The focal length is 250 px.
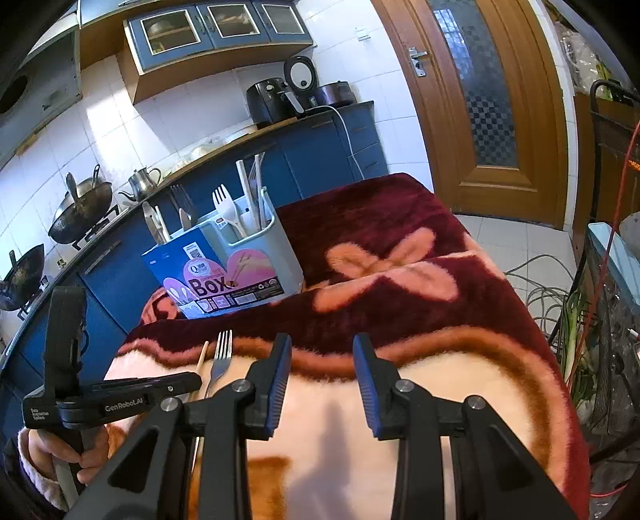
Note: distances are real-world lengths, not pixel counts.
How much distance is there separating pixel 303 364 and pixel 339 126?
120.6 cm

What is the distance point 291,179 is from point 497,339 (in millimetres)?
945

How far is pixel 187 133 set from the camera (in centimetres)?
97.5

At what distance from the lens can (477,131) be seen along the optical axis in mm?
915

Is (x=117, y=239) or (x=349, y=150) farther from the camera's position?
(x=349, y=150)

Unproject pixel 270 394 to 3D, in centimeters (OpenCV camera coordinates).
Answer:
(-1.8, 4.1, 7.8)

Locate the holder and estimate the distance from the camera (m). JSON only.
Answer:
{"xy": [280, 248], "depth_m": 0.266}

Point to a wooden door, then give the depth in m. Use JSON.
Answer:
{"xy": [480, 100], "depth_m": 0.787}

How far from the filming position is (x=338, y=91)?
1.07m

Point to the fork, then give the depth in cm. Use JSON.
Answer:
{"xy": [222, 360], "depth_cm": 22.5}

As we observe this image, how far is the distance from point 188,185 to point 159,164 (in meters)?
0.54

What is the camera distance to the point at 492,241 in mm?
1039

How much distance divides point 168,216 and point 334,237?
570 mm

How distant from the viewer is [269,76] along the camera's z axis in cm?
117.9

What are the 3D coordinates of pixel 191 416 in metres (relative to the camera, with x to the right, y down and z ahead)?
(-0.045, 0.048, 0.067)

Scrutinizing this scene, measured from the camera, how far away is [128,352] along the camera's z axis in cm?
30.5

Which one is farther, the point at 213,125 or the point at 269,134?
the point at 213,125

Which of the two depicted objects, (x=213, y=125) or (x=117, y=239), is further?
(x=213, y=125)

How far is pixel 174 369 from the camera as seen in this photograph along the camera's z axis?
0.786 ft

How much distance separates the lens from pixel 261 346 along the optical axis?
22.4cm
